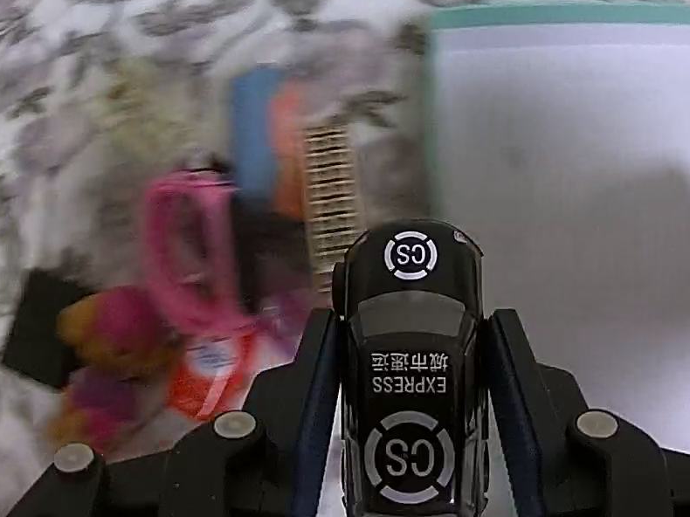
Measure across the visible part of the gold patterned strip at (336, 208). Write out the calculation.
Actual span ≈ 2.2 cm
Endpoints: (304, 212), (358, 206)
Span in pixels = sqrt((358 - 304)^2 + (212 - 206)^2) = 54 px
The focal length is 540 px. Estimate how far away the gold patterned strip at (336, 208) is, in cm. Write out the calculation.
Depth = focal length * actual span / span in pixels = 540 * 2.2 / 54 = 22.0 cm
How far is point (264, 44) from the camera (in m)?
0.27
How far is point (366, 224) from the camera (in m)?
0.23
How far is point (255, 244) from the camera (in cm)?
18.6
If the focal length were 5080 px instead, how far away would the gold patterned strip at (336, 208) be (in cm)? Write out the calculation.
Depth = focal length * actual span / span in pixels = 5080 * 2.2 / 54 = 207.0 cm
